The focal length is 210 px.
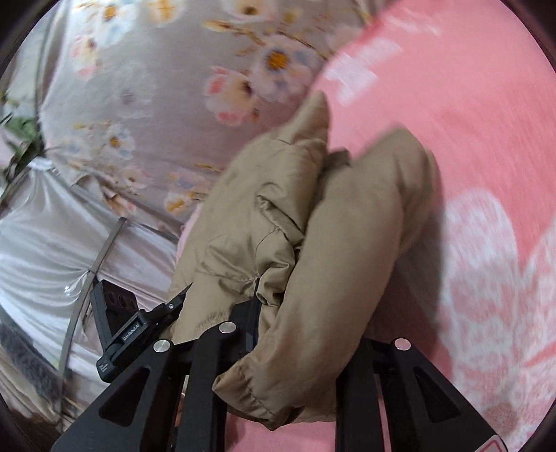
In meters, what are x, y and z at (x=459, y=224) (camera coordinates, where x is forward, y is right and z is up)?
(0.112, 0.126, 0.006)

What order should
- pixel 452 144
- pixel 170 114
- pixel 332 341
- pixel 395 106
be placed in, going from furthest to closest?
pixel 170 114 → pixel 395 106 → pixel 452 144 → pixel 332 341

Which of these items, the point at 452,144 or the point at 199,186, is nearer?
the point at 452,144

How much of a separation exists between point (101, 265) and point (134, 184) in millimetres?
386

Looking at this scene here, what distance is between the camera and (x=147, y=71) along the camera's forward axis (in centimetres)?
40.7

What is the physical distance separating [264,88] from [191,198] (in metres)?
0.59

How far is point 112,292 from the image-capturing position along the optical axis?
0.20m

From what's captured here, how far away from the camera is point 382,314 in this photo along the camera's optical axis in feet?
0.47

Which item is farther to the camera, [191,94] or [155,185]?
[155,185]

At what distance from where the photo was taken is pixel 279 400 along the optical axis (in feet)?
0.18

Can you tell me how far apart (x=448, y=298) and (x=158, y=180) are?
96.9cm

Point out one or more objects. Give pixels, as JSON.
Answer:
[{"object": "jacket", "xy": [348, 243]}]

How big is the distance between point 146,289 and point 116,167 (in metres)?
0.54

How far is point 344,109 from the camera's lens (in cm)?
36.3

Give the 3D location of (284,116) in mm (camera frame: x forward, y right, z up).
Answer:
(642, 14, 382)

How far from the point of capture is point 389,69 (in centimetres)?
27.8

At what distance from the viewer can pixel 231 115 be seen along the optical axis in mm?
595

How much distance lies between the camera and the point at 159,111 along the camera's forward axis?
532 millimetres
